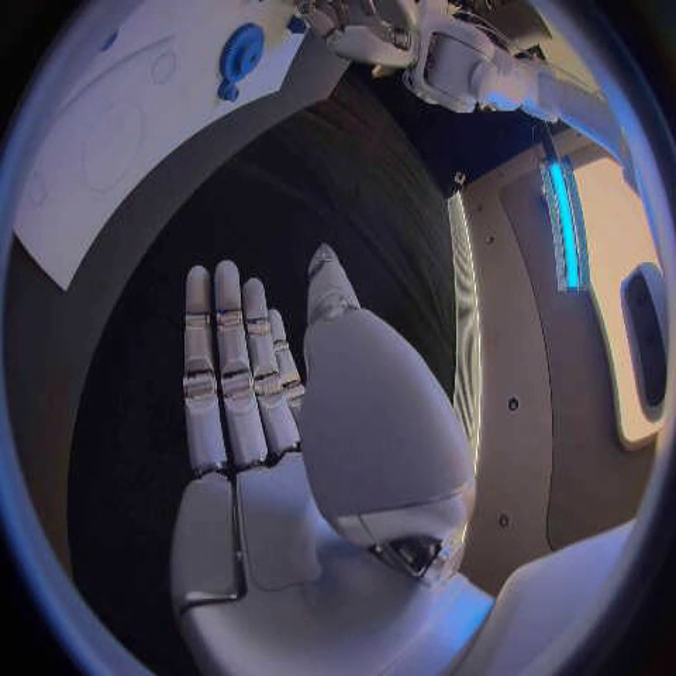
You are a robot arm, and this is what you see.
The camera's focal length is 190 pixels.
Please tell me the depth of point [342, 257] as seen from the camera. 650mm
